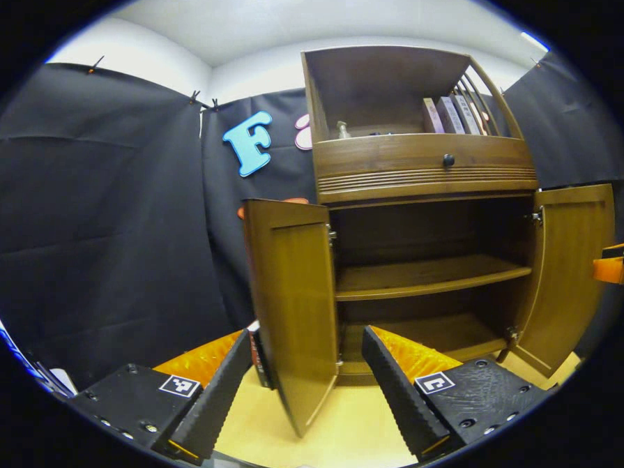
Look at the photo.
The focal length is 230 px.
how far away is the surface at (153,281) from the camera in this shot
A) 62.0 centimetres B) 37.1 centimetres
A) 62.0 centimetres

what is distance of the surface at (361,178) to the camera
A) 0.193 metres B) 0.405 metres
B) 0.405 metres

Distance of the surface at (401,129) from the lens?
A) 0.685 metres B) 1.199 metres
A) 0.685 metres

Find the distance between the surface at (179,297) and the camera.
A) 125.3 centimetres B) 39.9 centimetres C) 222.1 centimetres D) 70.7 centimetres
D) 70.7 centimetres

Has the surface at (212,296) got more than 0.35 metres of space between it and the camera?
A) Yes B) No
A) Yes

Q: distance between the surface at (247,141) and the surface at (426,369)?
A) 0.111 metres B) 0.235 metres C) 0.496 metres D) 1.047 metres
D) 1.047 metres

